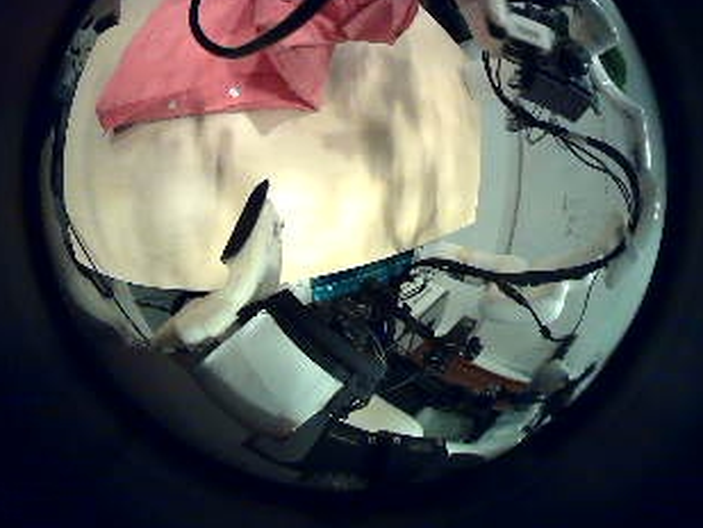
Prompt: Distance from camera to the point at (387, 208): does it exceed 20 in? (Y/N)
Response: N.

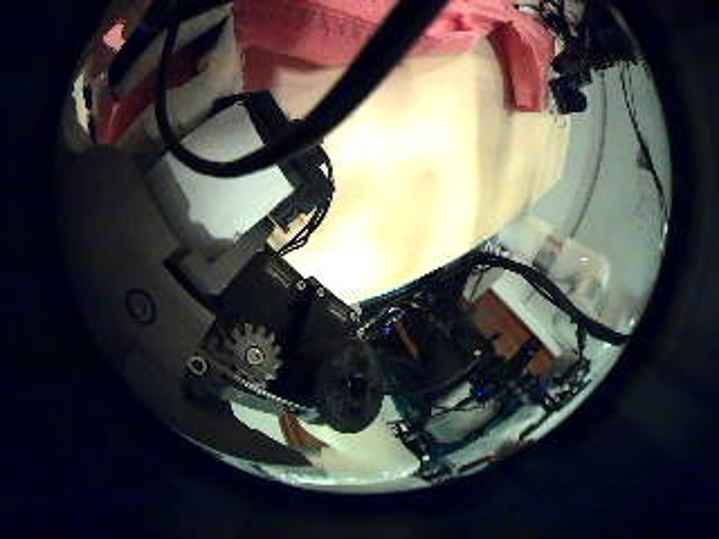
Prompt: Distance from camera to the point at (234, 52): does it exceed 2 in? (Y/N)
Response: Y.

